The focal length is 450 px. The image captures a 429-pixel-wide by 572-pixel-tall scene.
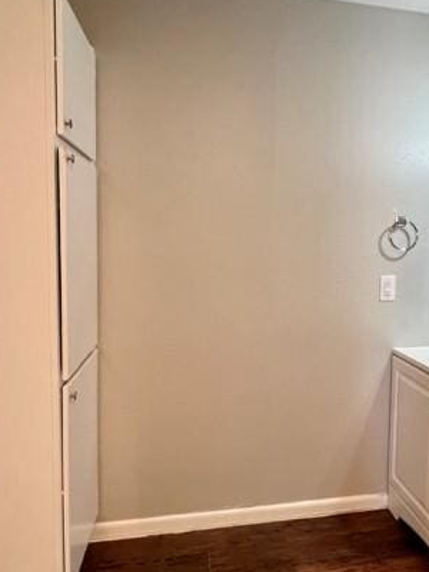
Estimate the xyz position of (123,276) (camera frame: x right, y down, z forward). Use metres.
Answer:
(-0.37, -0.04, 2.02)

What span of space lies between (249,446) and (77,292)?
42.9 inches

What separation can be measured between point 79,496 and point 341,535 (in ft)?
3.86

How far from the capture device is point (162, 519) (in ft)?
6.98

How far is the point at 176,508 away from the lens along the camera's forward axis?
2137 millimetres

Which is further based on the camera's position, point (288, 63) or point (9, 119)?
point (288, 63)

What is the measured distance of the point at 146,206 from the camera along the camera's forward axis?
1.99 m

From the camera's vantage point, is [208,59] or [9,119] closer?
[9,119]

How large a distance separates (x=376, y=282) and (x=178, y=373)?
1.03 meters

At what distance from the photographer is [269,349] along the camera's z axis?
2.09 metres

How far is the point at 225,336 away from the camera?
6.80ft

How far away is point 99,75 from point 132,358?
120 centimetres

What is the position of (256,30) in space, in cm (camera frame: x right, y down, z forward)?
(20, -112, 195)

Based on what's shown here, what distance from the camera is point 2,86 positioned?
1.37 meters

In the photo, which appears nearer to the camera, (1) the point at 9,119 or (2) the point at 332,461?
(1) the point at 9,119

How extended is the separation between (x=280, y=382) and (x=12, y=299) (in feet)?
3.94

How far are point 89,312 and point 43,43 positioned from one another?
922mm

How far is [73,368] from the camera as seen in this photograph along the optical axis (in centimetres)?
159

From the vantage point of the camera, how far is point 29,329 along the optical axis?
1447mm

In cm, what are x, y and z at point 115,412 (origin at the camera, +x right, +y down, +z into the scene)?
(-41, 55, 207)

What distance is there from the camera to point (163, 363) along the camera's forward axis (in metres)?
2.06
